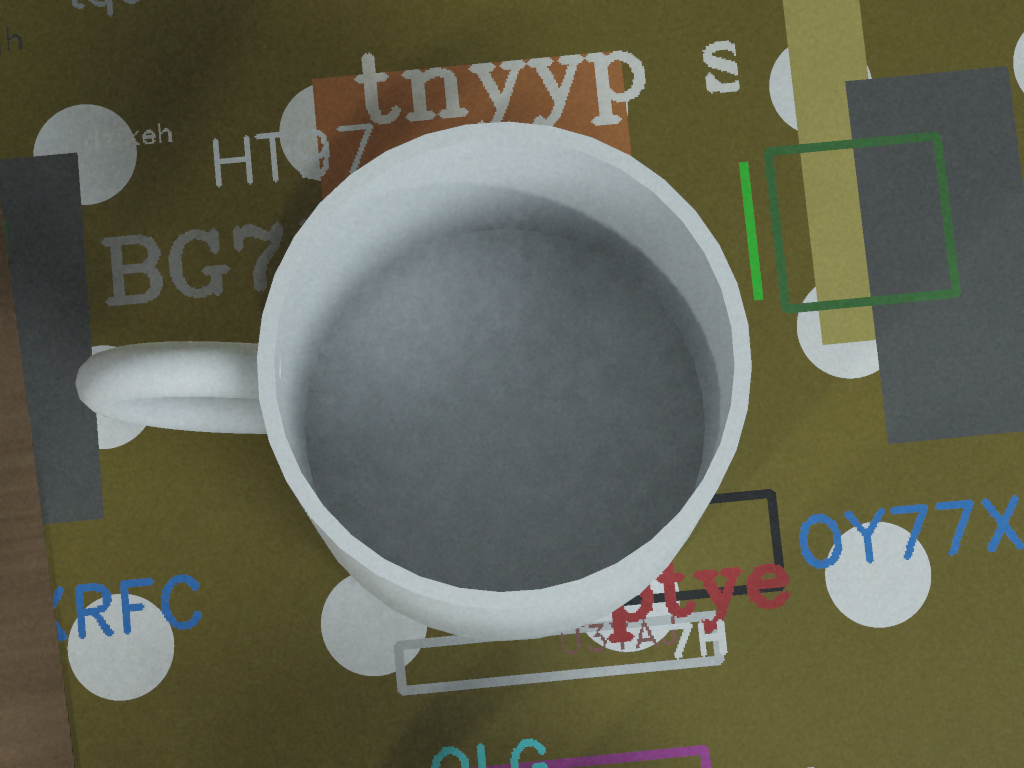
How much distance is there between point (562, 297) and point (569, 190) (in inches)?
1.73

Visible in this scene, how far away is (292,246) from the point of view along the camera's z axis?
0.486 metres

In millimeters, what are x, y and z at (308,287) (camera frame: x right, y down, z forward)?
(-37, -18, 508)

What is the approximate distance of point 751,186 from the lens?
0.568 m

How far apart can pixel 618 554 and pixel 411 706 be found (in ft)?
0.168

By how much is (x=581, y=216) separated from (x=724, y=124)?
4.9 cm

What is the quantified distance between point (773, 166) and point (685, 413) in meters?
0.055

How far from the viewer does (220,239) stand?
0.566m

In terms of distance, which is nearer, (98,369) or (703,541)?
(98,369)

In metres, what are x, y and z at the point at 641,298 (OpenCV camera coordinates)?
(0.026, -0.017, 0.560)

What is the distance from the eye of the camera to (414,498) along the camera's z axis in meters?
0.554

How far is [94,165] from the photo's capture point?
0.569 meters

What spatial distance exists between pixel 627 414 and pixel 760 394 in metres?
0.028

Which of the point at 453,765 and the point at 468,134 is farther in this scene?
the point at 453,765

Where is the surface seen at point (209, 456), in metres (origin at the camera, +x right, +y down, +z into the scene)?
(-0.061, 0.015, 0.559)

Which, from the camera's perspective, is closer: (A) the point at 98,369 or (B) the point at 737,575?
(A) the point at 98,369

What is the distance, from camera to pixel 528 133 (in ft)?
1.607

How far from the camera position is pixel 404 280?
0.561 meters

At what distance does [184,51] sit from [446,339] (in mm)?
82

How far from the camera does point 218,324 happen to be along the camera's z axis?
1.848 feet

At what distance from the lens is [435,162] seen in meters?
0.499
